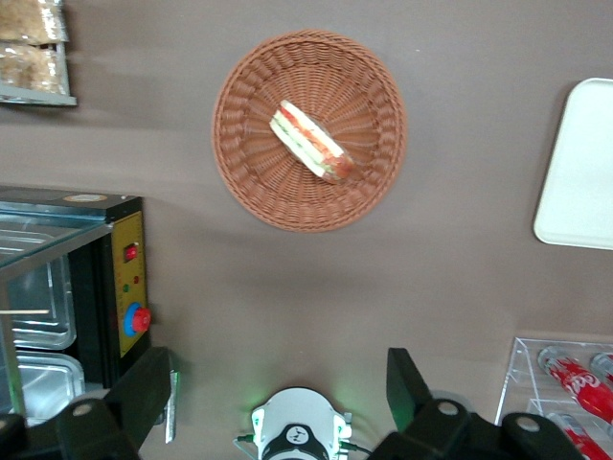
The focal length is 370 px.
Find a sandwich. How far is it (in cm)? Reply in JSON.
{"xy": [311, 143], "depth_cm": 51.4}
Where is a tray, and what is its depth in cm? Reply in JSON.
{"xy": [575, 173], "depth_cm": 60.8}
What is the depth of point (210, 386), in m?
0.75
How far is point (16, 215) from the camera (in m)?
0.53
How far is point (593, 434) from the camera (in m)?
0.74
